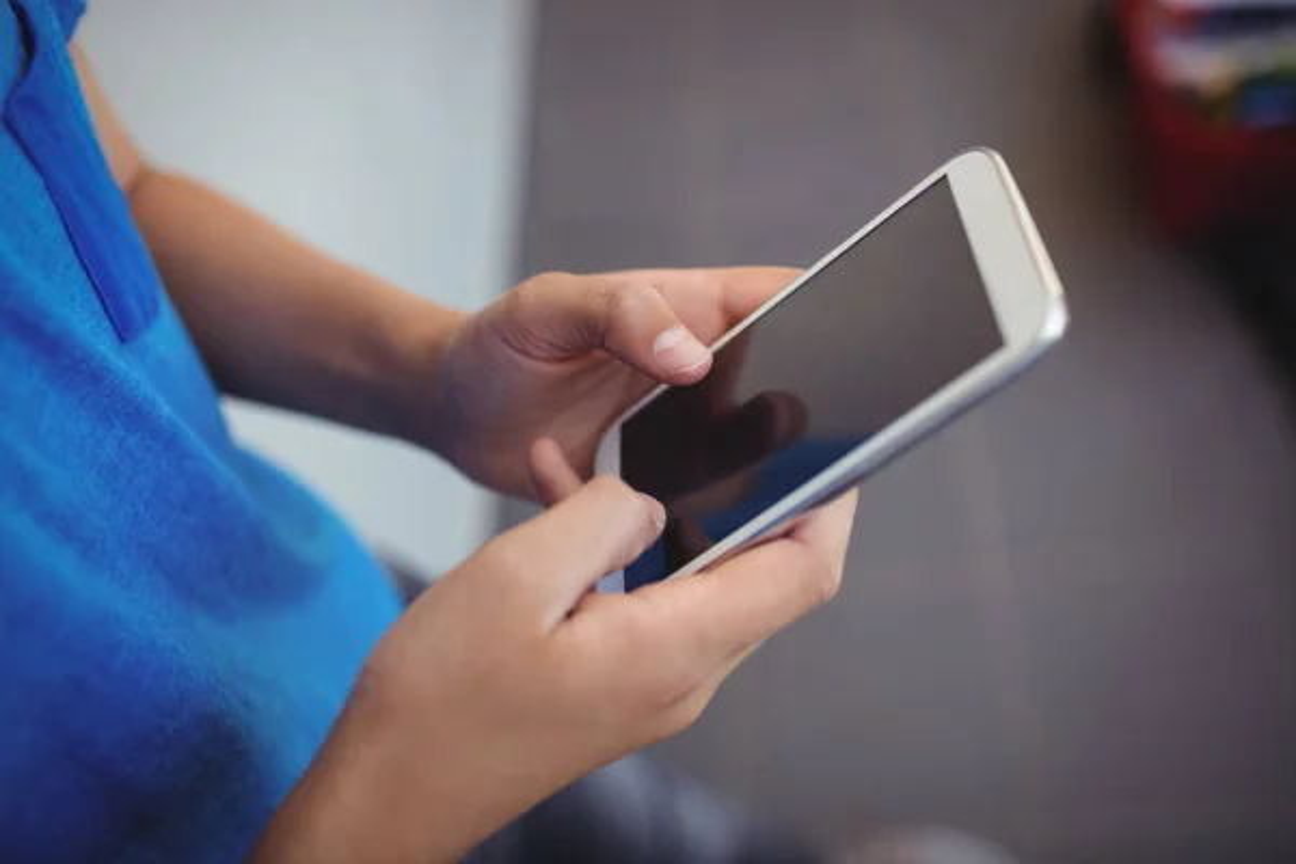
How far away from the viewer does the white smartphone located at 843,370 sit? 32.4 cm
